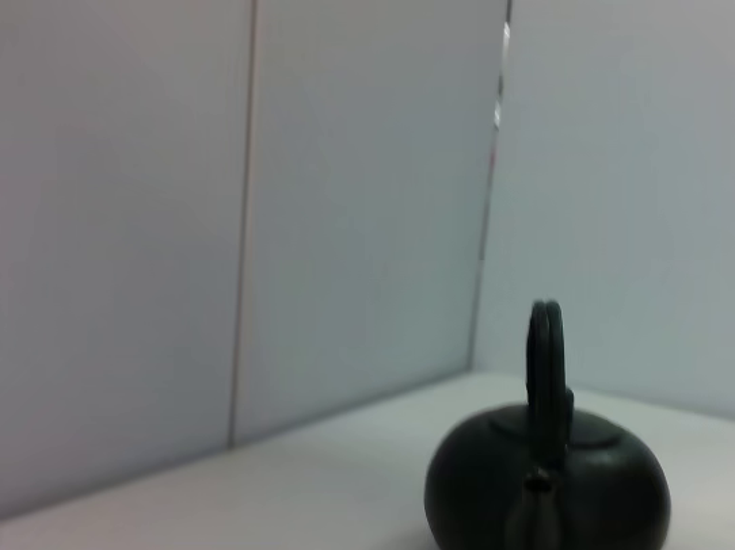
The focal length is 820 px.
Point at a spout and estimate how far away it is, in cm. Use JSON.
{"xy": [534, 531], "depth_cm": 40.8}
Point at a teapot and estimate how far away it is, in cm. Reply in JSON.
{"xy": [547, 497], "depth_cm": 40.6}
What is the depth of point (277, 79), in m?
0.601
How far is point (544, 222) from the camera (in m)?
0.912
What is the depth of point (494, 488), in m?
0.419
